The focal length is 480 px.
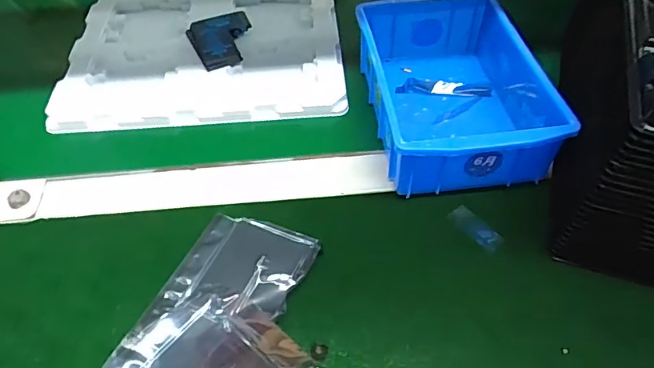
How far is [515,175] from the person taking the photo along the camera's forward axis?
374 millimetres

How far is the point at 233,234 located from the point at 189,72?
0.20m

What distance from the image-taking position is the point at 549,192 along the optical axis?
1.254 ft

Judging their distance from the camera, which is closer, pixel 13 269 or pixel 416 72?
pixel 13 269

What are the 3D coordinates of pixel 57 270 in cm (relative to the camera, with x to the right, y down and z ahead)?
(-19.8, 6.3, 35.4)

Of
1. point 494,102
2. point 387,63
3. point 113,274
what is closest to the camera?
point 113,274

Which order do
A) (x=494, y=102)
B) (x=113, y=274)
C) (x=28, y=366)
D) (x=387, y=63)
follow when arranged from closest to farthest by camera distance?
(x=28, y=366)
(x=113, y=274)
(x=494, y=102)
(x=387, y=63)

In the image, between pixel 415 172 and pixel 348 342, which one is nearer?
pixel 348 342

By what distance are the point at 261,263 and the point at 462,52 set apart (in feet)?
1.01

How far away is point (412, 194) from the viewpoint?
376 millimetres

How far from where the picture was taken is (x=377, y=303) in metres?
0.33

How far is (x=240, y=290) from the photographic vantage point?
332mm

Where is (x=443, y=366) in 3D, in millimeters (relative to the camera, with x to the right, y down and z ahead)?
(72, 113, 297)

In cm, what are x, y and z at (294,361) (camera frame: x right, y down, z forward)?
(-2.0, 10.9, 29.6)

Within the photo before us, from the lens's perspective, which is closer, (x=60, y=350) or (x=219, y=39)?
(x=60, y=350)

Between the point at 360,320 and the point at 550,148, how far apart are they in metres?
0.19

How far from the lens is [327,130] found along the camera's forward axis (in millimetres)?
474

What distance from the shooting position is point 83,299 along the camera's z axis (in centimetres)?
33.4

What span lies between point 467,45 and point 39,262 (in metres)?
0.43

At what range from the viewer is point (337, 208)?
0.38m

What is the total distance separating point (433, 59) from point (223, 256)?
0.991 ft

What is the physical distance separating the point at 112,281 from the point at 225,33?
0.28m

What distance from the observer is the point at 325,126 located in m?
0.47
